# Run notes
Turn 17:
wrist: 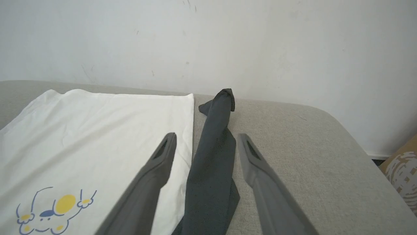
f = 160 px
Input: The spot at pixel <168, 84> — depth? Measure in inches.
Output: Depth: 23.1 inches.
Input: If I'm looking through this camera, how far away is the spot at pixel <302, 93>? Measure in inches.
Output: I'd say 21.8 inches.
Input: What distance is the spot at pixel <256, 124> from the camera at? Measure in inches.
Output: 13.8 inches, roughly.
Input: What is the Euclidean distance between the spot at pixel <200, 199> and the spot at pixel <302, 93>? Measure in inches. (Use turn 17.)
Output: I get 20.6 inches.
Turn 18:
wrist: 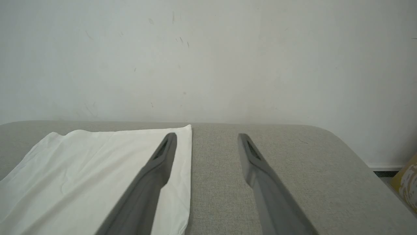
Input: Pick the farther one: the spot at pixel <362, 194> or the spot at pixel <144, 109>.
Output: The spot at pixel <144, 109>, by depth.
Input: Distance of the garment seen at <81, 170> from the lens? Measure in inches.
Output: About 11.7 inches.
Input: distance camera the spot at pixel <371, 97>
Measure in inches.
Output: I'd estimate 19.7 inches.
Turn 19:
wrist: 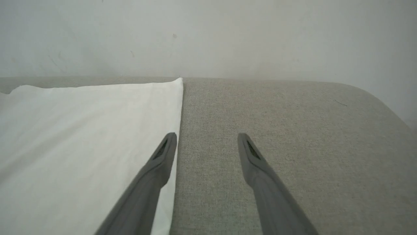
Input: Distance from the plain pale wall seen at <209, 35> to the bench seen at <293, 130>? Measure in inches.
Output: approx 11.7 inches
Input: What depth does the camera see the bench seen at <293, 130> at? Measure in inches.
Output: I'd say 8.5 inches.
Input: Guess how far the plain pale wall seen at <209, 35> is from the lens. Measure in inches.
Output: Around 15.3 inches.
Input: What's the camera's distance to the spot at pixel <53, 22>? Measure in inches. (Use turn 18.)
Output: Its depth is about 17.7 inches.
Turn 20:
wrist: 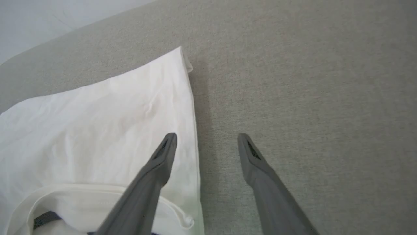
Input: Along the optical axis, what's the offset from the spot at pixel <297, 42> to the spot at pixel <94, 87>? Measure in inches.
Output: Around 1.1 inches deeper.
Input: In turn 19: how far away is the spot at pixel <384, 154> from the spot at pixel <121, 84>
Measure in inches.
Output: It's about 16.3 inches.
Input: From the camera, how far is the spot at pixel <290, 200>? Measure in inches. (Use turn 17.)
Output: That's 2.5 inches.
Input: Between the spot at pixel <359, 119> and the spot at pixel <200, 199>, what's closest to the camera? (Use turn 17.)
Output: The spot at pixel <200, 199> sits closer.
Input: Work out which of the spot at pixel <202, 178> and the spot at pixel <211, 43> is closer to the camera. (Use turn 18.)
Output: Closer: the spot at pixel <202, 178>
